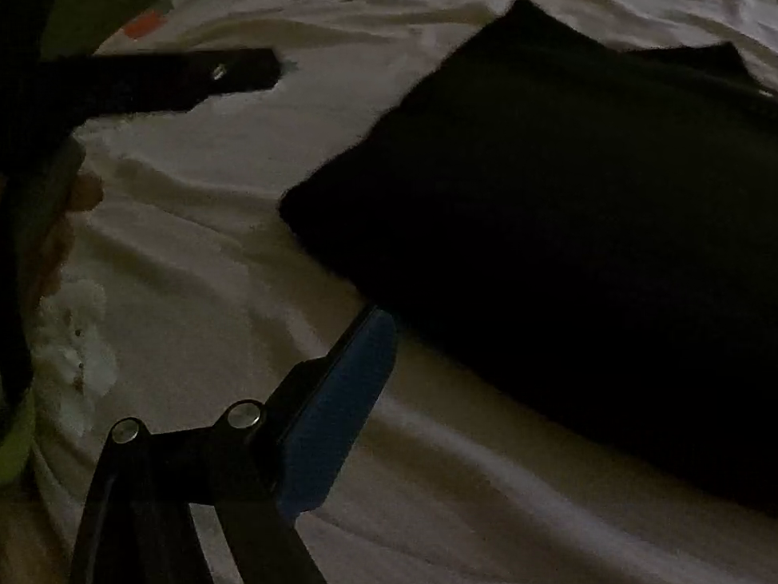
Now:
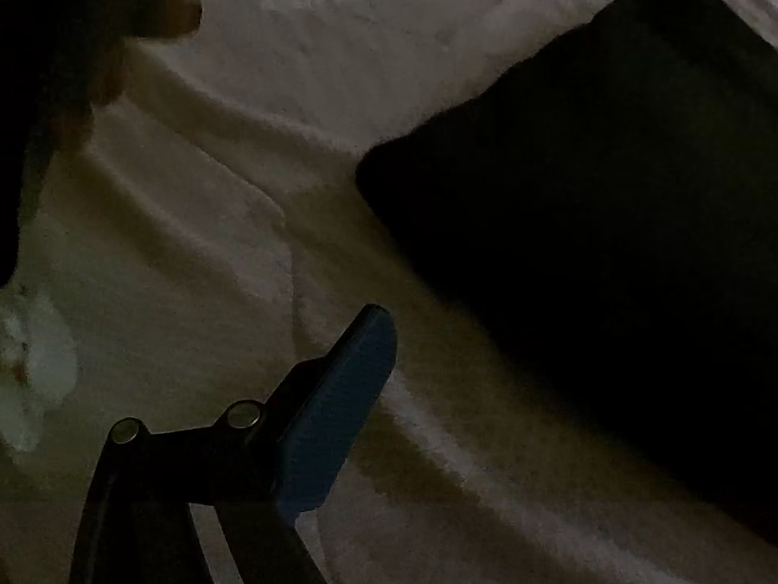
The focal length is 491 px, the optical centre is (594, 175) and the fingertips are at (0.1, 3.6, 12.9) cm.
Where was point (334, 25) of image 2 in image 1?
[254, 114]
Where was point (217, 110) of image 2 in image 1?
[183, 188]
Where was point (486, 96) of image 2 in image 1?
[367, 140]
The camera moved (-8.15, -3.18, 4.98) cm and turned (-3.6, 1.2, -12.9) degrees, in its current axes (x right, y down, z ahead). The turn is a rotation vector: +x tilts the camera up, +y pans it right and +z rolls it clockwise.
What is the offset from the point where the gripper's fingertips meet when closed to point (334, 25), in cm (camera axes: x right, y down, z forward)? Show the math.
Match in image 1: (254, 114)
Lens distortion: too large to triangulate
Depth: about 21.1 cm
Right of the camera: about -13.0 cm
Down from the camera: about -7.4 cm
From the fingertips = (right, down, depth) - fingertips = (-13.0, -7.4, 21.1) - (0.1, 3.6, 12.9) = (-13.1, -11.0, 8.2) cm
Between the fingers? no
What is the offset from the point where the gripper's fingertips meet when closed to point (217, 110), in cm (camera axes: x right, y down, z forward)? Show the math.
Match in image 1: (183, 188)
Lens distortion: too large to triangulate
Depth: about 15.1 cm
Right of the camera: about -15.0 cm
Down from the camera: about -2.6 cm
From the fingertips = (right, down, depth) - fingertips = (-15.0, -2.6, 15.1) - (0.1, 3.6, 12.9) = (-15.1, -6.2, 2.2) cm
Between the fingers? no
